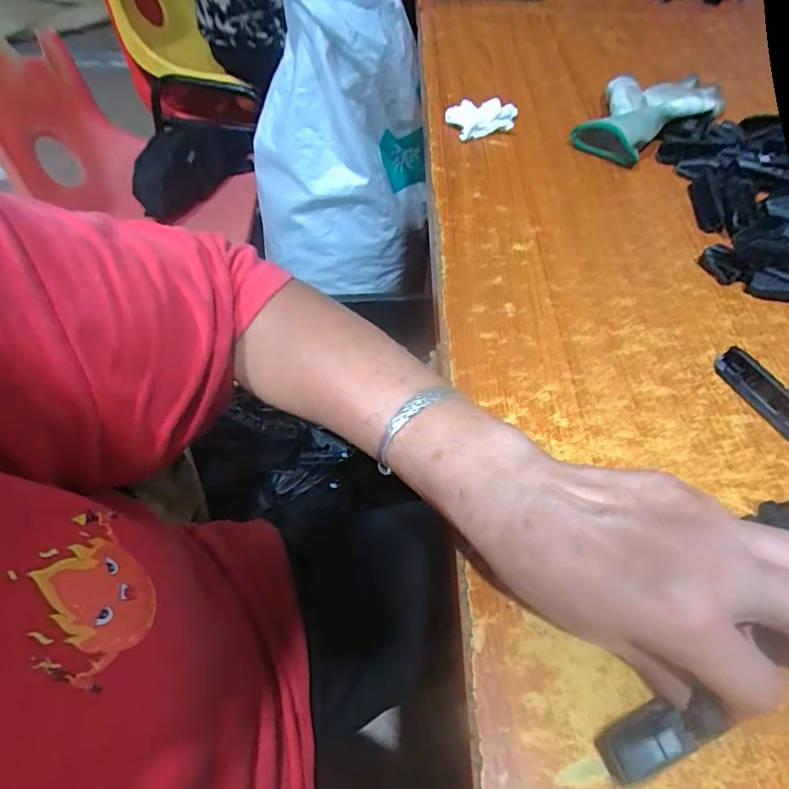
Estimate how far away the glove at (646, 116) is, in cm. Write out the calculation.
Endpoints: (576, 149), (697, 77)
Real span ≈ 15.1 cm
Apparent span = √((697 - 576)² + (149 - 77)²) = 141 px
Focal length ≈ 480 px
Depth = focal length · real span / apparent span = 480 · 15.1 / 141 = 51.4 cm
